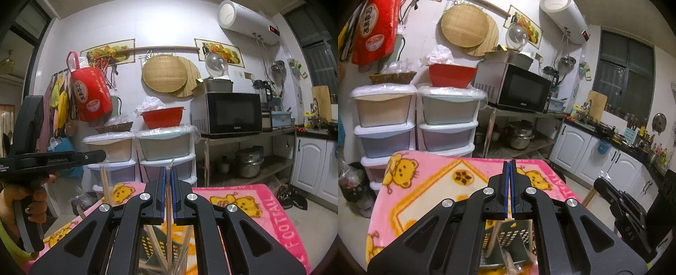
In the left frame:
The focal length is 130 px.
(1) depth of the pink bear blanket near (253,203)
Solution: 38.5 cm
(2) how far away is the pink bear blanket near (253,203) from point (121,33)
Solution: 162.8 cm
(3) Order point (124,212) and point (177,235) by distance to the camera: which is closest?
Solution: point (124,212)
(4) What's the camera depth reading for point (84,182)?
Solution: 102.0 cm
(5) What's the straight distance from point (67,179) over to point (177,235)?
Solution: 114.5 cm
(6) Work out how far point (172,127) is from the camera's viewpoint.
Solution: 72.6 cm
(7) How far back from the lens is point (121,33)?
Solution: 91.7 cm
